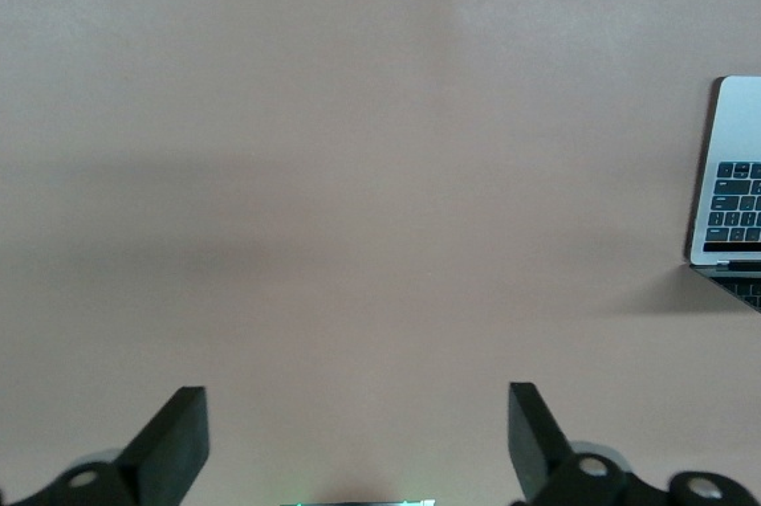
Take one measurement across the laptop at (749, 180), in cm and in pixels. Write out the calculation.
Real size ≈ 23.4 cm
Opposite edges: (749, 77), (749, 303)
Apparent size = 303 - 77 = 226 px
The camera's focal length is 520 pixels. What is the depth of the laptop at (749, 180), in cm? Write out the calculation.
Distance from the camera = focal length · real size / apparent size = 520 · 23.4 / 226 = 53.8 cm
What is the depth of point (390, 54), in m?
0.52
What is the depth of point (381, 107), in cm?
52.7
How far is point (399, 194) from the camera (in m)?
0.55
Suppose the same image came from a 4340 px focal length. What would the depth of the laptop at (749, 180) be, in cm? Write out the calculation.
Distance from the camera = focal length · real size / apparent size = 4340 · 23.4 / 226 = 449.4 cm
